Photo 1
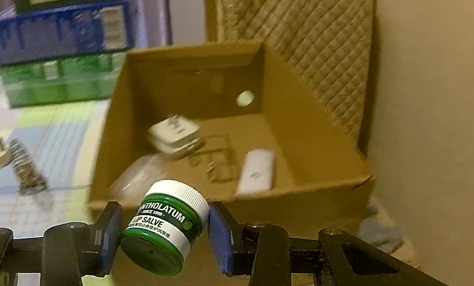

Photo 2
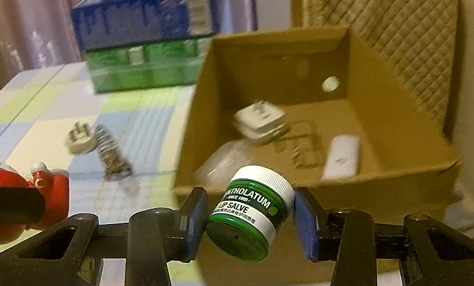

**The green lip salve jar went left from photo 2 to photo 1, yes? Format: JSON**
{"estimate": "yes"}

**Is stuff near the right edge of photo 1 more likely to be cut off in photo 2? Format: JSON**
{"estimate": "yes"}

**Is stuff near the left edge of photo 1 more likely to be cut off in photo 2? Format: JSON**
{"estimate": "no"}

